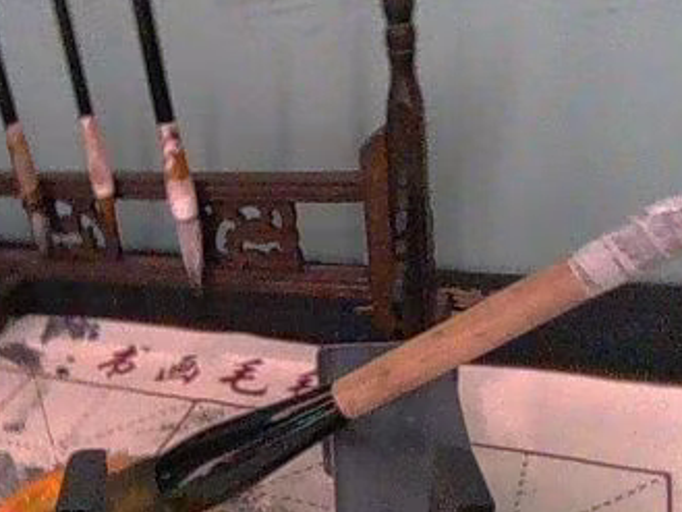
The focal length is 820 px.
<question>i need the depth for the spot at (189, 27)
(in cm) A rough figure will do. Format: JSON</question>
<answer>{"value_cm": 46}</answer>
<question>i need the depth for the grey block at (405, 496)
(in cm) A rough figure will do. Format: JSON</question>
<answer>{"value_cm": 24}</answer>
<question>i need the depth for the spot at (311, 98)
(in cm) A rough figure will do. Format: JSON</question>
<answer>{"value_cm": 46}</answer>
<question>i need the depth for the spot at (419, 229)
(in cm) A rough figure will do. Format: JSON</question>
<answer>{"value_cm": 34}</answer>
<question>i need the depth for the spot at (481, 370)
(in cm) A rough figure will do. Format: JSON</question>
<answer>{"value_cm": 39}</answer>
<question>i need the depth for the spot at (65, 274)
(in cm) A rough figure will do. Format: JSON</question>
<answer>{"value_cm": 40}</answer>
